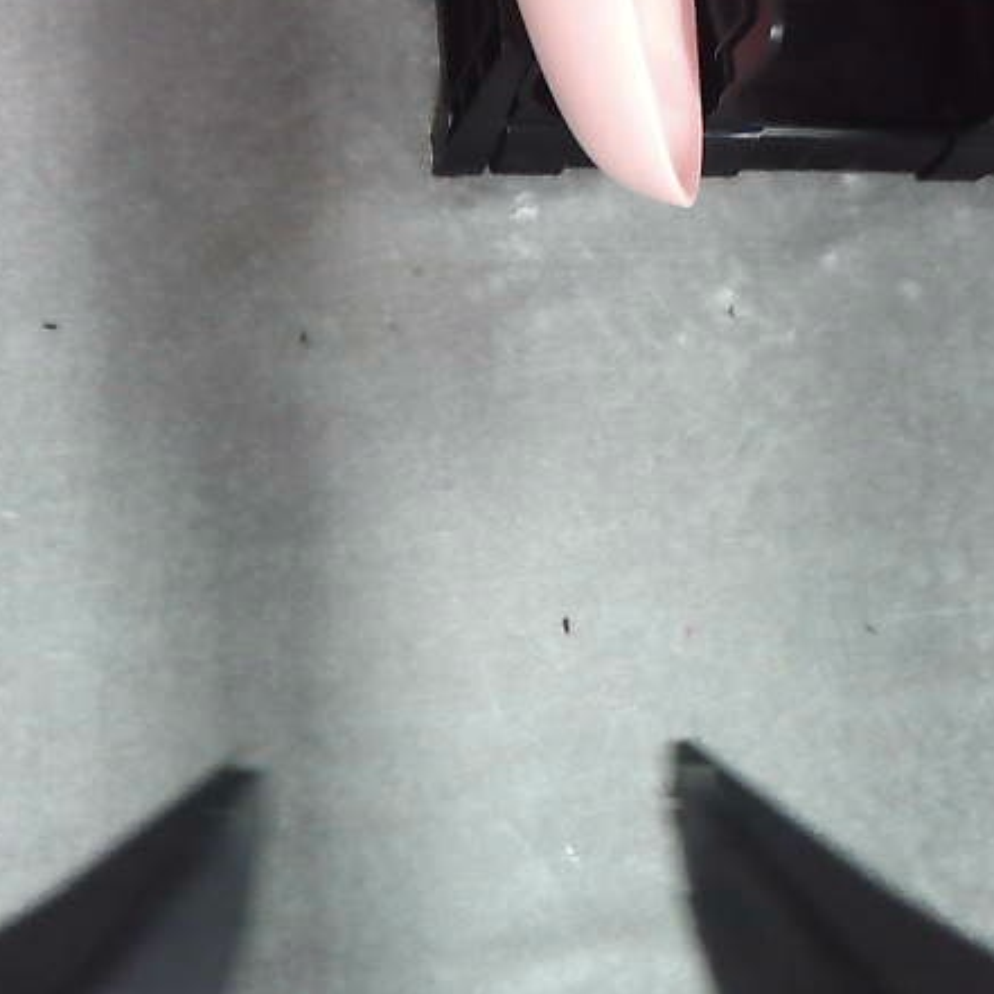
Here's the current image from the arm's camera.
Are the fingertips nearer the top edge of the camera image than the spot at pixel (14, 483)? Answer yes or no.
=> no
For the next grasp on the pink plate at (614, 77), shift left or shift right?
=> right
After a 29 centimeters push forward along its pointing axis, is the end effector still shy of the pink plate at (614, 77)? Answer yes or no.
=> no
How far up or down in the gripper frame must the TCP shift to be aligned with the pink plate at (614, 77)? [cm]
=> 8.4 up
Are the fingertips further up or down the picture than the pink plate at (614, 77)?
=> down
